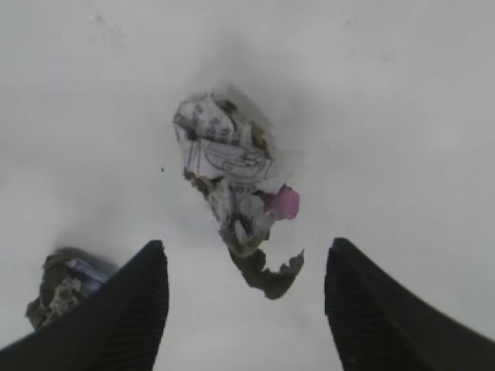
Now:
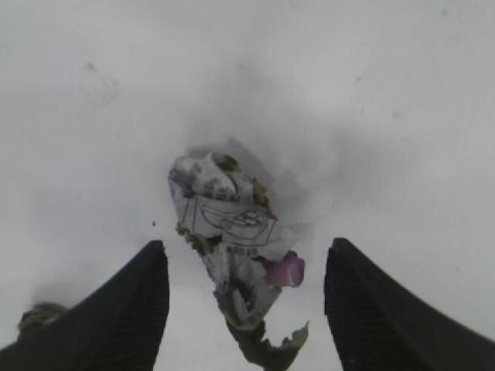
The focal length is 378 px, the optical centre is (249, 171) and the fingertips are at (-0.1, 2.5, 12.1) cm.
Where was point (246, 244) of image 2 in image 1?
[246, 182]
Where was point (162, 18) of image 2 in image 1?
out of view
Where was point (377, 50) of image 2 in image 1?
out of view
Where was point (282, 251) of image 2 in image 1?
[278, 185]
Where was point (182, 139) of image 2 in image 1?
[185, 85]
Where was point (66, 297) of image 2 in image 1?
[84, 243]
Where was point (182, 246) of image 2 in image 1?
[189, 190]
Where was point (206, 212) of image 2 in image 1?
[209, 155]
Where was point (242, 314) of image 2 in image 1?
[242, 240]
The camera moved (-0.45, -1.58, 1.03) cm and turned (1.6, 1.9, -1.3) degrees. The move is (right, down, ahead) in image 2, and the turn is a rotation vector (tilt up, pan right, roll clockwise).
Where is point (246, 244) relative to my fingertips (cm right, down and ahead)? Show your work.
Same point in image 1: (246, 182)
Lens distortion: small
Without the rotation = (246, 182) rotated by (-1.6, -1.9, 1.3) degrees = (233, 192)
Shift in y = 192 - 244 = -52 px
Pixels from centre = 192 - 171 = 21 px
Depth = (focal length * move down - pixels from centre * move ahead) / shift = (378 * (-1.58) - 21 * 1.03) / (-52) = (-597.24 - 21.63) / (-52) = -618.87 / (-52) = 11.9 cm
Right of the camera = (x - centre x) * depth / focal length = (246 - 249) * 11.9 / 378 = -0.1 cm
Down from the camera = (y - centre y) * depth / focal length = (244 - 171) * 11.9 / 378 = 2.3 cm
Offset = (right, down, depth) - fingertips = (-0.1, 2.3, 11.9) - (-0.1, 2.5, 12.1) = (0.0, -0.2, -0.2) cm
Is that point where the fingertips would close? yes
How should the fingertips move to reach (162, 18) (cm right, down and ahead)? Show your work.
Same point in image 1: out of view, so can't triangulate
Estimated depth: about 10.8 cm
Right of the camera = (x - centre x) * depth / focal length = (162 - 249) * 10.8 / 378 = -2.5 cm
Down from the camera = (y - centre y) * depth / focal length = (18 - 171) * 10.8 / 378 = -4.4 cm
Offset = (right, down, depth) - fingertips = (-2.5, -4.4, 10.8) - (-0.1, 2.5, 12.1) = (-2.4, -6.9, -1.3) cm
Is that point where the fingertips would close? no
